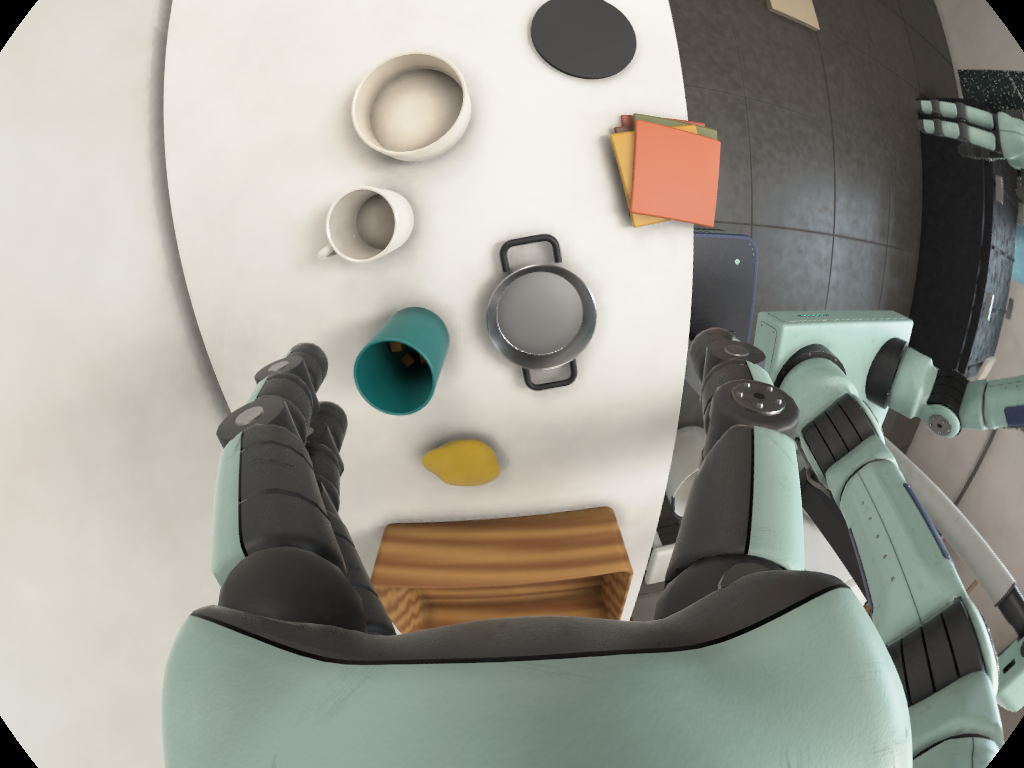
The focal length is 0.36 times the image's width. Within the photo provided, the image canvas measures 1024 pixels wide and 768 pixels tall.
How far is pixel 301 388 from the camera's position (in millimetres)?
112

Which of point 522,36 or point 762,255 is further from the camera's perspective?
point 762,255

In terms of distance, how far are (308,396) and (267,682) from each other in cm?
10.7

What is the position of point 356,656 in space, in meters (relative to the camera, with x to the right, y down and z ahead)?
(-0.017, 0.029, 0.029)

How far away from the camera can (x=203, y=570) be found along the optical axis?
43.4cm

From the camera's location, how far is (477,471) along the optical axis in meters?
0.58

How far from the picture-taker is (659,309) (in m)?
0.51

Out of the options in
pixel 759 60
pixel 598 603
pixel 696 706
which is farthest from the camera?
pixel 759 60

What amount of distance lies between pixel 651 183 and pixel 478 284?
27.2cm

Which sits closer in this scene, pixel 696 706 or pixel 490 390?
pixel 696 706

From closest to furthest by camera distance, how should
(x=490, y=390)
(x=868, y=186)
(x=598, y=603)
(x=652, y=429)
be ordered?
(x=490, y=390), (x=652, y=429), (x=598, y=603), (x=868, y=186)

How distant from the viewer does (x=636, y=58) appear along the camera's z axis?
0.34 meters

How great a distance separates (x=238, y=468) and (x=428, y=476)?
608mm

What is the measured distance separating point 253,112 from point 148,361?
1.392ft

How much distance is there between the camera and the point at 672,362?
55.4 centimetres

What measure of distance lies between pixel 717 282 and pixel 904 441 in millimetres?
3236

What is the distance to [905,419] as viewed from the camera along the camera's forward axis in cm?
189.2

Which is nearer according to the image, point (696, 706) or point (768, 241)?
point (696, 706)

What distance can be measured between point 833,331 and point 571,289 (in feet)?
1.71

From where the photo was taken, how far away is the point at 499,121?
389mm

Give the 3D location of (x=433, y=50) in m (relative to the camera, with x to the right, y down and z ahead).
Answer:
(-0.103, -0.438, 0.335)

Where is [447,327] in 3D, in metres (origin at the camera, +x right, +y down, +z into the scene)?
(-0.092, -0.081, 0.518)

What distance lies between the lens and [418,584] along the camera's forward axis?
56.0 cm
